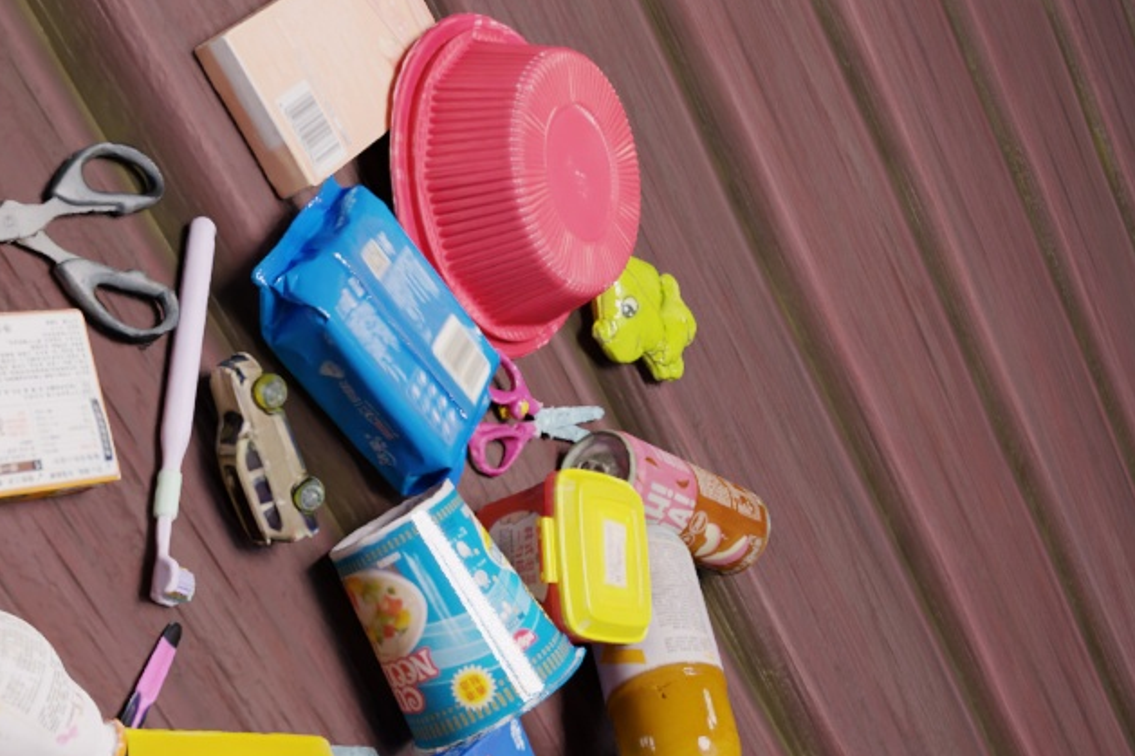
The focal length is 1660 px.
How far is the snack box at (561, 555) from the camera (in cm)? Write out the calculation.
Edges: (476, 516), (645, 516)
Real size ≈ 9.1 cm
Apparent size = 645 − 476 = 169 px
Distance from the camera = focal length × real size / apparent size = 1660 × 9.1 / 169 = 89.4 cm
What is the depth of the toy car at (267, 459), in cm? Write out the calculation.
Edges: (227, 357), (293, 541)
Real size ≈ 9.1 cm
Apparent size = √((293 − 227)² + (541 − 357)²) = 195 px
Distance from the camera = focal length × real size / apparent size = 1660 × 9.1 / 195 = 77.5 cm
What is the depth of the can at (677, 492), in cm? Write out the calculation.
Edges: (589, 434), (760, 556)
Real size ≈ 12.7 cm
Apparent size = √((760 − 589)² + (556 − 434)²) = 210 px
Distance from the camera = focal length × real size / apparent size = 1660 × 12.7 / 210 = 100.4 cm
